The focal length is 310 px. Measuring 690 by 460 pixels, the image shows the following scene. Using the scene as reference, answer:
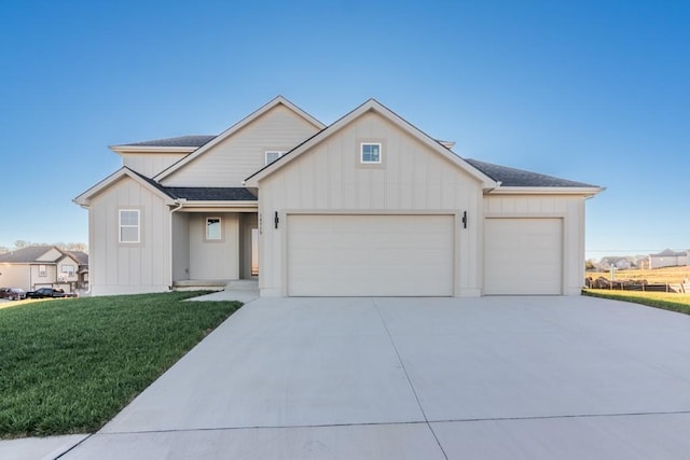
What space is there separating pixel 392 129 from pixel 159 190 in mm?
7791

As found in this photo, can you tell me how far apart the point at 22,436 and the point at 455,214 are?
8.68 meters

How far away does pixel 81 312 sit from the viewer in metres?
6.81

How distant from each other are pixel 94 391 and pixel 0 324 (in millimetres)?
4996

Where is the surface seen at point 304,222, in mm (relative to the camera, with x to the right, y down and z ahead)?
(-1134, -212, 8805)

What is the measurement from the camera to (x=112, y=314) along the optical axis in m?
6.64

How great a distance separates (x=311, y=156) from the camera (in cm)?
867

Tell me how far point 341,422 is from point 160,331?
4032 millimetres

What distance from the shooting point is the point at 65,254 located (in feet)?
120

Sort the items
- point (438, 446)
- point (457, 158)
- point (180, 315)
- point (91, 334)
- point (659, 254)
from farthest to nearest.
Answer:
point (659, 254), point (457, 158), point (180, 315), point (91, 334), point (438, 446)

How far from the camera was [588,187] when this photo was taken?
29.8 feet

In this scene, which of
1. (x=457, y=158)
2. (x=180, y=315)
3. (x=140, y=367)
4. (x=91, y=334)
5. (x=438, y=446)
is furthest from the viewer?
(x=457, y=158)

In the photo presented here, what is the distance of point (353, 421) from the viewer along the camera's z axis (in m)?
2.72

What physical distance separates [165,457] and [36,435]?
116 cm

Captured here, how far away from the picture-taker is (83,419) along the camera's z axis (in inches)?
103

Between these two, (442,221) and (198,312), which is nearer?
(198,312)

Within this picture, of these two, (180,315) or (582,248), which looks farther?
(582,248)

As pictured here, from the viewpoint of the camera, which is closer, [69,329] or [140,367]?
[140,367]

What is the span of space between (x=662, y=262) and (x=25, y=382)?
2968 inches

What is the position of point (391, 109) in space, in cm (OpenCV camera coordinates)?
(130, -334, 870)

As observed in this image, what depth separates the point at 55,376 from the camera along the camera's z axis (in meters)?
3.47

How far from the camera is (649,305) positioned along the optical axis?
26.1ft

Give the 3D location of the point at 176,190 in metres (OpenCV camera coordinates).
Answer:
(-6.36, -1.50, 11.83)
